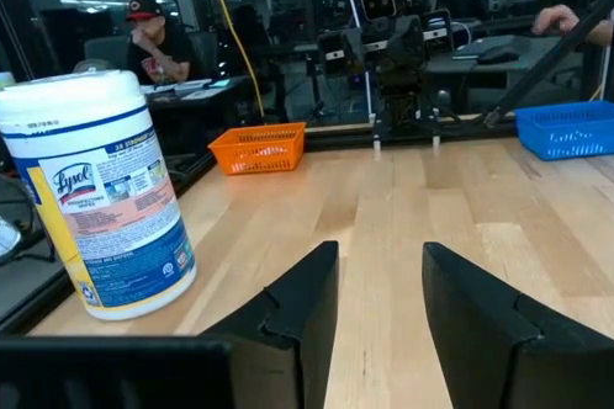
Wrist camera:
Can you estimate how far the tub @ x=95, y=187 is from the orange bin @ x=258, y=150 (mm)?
370 millimetres.
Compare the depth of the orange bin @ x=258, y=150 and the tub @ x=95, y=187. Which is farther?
The orange bin.
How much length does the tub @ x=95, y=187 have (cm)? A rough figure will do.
21 centimetres.
